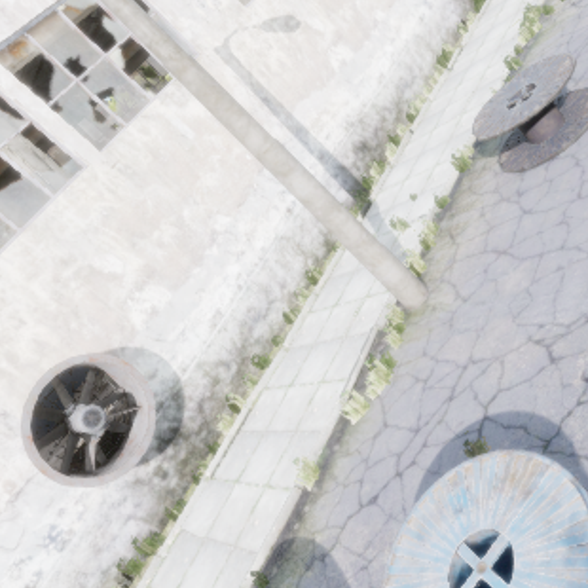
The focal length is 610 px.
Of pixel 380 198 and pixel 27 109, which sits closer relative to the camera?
pixel 27 109

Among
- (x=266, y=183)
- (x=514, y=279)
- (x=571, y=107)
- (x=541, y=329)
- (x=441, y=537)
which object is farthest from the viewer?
(x=266, y=183)

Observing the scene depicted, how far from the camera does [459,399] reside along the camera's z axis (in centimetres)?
778

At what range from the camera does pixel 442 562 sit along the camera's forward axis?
5.20m

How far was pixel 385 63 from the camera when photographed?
17448mm

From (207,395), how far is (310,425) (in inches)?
125

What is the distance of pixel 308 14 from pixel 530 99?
825cm

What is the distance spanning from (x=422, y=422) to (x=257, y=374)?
19.1 feet

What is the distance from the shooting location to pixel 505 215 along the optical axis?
9.93 m

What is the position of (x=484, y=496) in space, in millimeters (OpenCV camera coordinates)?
(1682, 1753, 5315)

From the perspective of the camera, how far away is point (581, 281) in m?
7.47

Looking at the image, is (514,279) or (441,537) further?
(514,279)

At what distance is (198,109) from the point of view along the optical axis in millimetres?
13697

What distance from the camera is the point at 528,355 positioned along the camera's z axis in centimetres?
734

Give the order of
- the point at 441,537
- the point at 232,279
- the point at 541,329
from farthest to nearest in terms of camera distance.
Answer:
the point at 232,279
the point at 541,329
the point at 441,537

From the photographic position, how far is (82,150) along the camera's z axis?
12.1m

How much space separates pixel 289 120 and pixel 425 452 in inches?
392

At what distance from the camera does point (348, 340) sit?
1121 centimetres

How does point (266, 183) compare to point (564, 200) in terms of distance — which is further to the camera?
point (266, 183)

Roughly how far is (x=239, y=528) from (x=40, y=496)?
3564 mm

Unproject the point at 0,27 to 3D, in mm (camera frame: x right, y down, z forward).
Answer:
(-5541, -5103, 11658)

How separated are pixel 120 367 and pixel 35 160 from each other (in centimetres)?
628

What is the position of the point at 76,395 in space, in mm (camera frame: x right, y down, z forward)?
(-7583, 3514, 22181)
